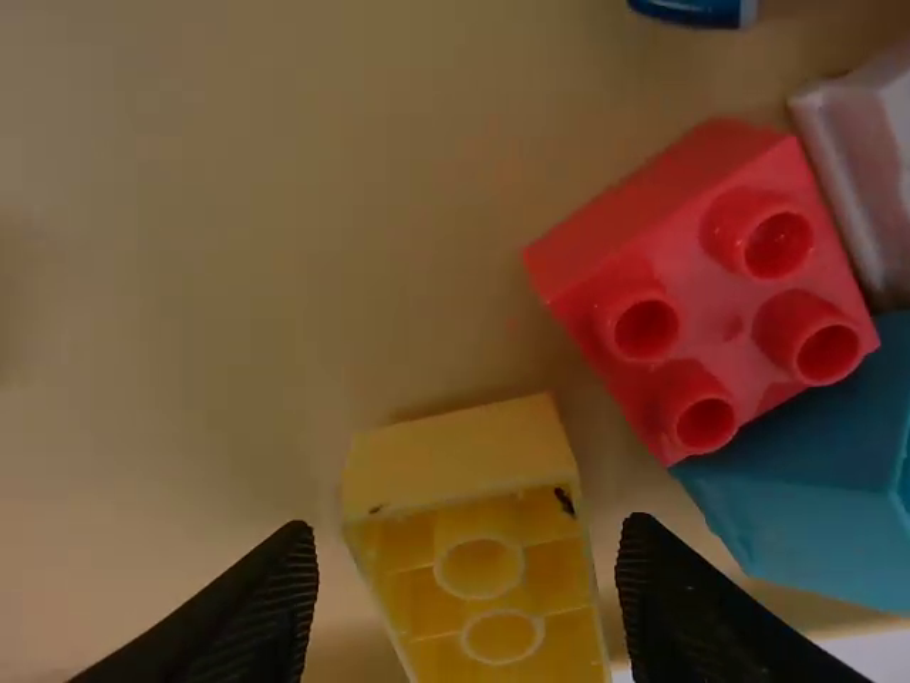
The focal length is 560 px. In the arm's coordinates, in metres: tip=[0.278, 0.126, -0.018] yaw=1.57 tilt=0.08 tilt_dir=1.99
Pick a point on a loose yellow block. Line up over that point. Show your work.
Loose yellow block: at (462, 461)
Going straight down, the gripper lands at: (470, 548)
Error right in the picture: about -0.002 m
Error up in the picture: about 0.022 m
Picture right, in the arm's axes = (cos(yaw), sin(yaw)) = (cos(1.57), sin(1.57)) = (0.001, 1.000)
Picture up, in the arm's axes = (-sin(yaw), cos(yaw)) = (-1.000, 0.001)
Move = error right * picture right + error up * picture up = -0.002 * (0.001, 1.000) + 0.022 * (-1.000, 0.001) = (-0.022, -0.002) m
New position = tip + move = (0.278, 0.126) + (-0.022, -0.002) = (0.256, 0.124) m
Distance to move = sqrt((-0.022)^2 + (-0.002)^2) = 0.022 m
Lined up already (within 0.02 m)? 0.022 >= 0.02, so no
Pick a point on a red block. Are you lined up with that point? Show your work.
Red block: at (725, 285)
Going straight down, the gripper lands at: (470, 548)
Error right in the picture: about 0.029 m
Error up in the picture: about 0.050 m
Picture right, in the arm's axes = (cos(yaw), sin(yaw)) = (cos(1.57), sin(1.57)) = (0.001, 1.000)
Picture up, in the arm's axes = (-sin(yaw), cos(yaw)) = (-1.000, 0.001)
Move = error right * picture right + error up * picture up = 0.029 * (0.001, 1.000) + 0.050 * (-1.000, 0.001) = (-0.050, 0.029) m
New position = tip + move = (0.278, 0.126) + (-0.050, 0.029) = (0.228, 0.155) m
Distance to move = sqrt((-0.050)^2 + 0.029^2) = 0.058 m
Lined up (within 0.02 m)? 0.058 >= 0.02, so no
